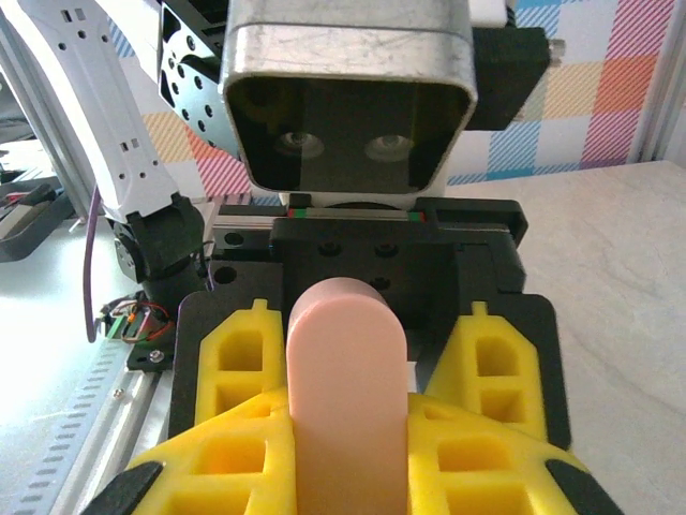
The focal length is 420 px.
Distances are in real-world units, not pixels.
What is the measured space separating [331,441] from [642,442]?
36.2 cm

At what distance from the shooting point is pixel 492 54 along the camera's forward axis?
0.075 metres

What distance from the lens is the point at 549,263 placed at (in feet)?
1.705

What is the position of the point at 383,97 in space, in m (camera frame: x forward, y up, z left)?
(0.069, 0.027, -0.007)

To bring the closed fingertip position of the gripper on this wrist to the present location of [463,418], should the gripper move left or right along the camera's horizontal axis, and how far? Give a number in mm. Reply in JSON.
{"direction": "right", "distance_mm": 22}

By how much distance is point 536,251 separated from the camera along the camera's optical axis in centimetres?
54.1

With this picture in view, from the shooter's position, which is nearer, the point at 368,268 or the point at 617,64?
the point at 368,268

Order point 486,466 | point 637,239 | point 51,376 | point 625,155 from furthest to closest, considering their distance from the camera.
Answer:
point 625,155 → point 637,239 → point 51,376 → point 486,466

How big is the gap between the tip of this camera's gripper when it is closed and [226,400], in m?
0.029

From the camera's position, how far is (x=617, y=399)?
357mm

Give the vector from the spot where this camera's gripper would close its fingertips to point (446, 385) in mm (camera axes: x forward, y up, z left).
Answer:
(20, 1, -28)

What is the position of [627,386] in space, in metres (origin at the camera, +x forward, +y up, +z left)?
(0.367, -0.112, -0.255)

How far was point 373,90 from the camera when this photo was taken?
68mm

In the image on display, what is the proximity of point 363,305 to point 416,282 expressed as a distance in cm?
6.0

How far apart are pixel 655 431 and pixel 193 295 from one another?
38.6 centimetres

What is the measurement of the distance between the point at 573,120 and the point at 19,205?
974 millimetres

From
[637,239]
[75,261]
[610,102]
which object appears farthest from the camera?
[610,102]

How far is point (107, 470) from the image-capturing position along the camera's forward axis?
6.2 centimetres

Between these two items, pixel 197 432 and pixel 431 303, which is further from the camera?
pixel 431 303

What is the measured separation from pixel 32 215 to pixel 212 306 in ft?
2.540

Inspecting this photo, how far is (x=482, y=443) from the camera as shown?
70mm

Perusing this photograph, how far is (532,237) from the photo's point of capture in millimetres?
570

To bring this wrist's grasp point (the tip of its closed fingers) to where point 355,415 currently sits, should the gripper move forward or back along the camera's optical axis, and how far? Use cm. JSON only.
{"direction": "back", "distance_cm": 1.7}

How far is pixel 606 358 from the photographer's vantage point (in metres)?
0.393

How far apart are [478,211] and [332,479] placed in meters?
0.090

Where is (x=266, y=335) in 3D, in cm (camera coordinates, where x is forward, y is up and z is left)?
(10.4, -1.9, 1.8)

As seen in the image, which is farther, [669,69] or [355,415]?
[669,69]
